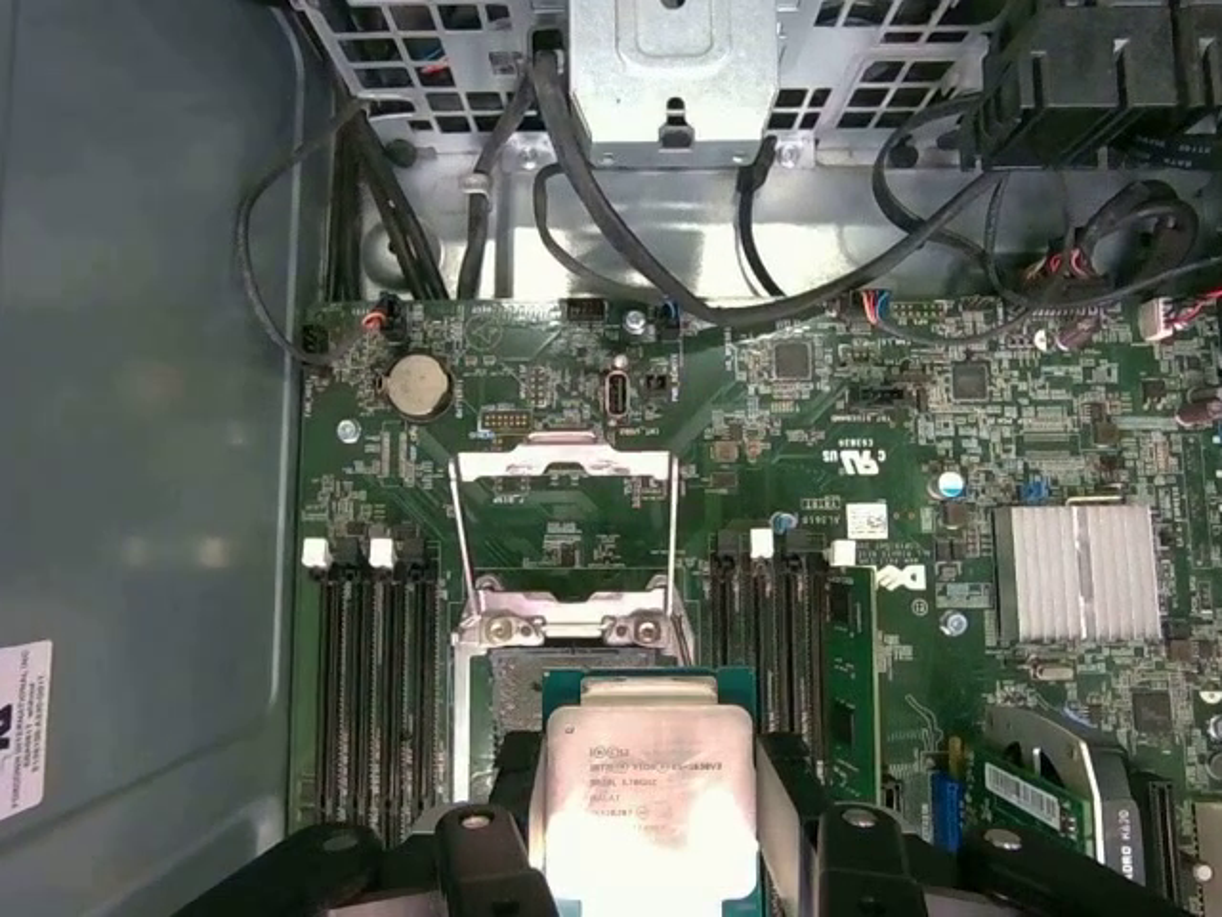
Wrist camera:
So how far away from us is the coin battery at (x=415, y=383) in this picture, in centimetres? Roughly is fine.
24 centimetres
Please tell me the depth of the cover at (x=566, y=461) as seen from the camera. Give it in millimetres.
246 millimetres
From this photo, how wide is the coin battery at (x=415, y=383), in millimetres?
24 millimetres
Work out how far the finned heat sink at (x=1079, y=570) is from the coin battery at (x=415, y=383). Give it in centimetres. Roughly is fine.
22 centimetres
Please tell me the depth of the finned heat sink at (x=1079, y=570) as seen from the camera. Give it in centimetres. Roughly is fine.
23 centimetres
